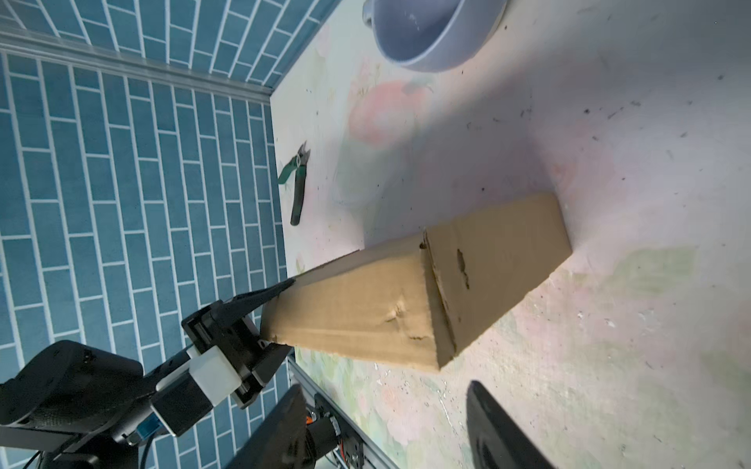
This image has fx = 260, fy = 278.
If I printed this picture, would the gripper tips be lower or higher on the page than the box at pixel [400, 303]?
lower

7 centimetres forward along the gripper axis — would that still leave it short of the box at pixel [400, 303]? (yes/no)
no

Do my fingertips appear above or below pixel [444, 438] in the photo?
above

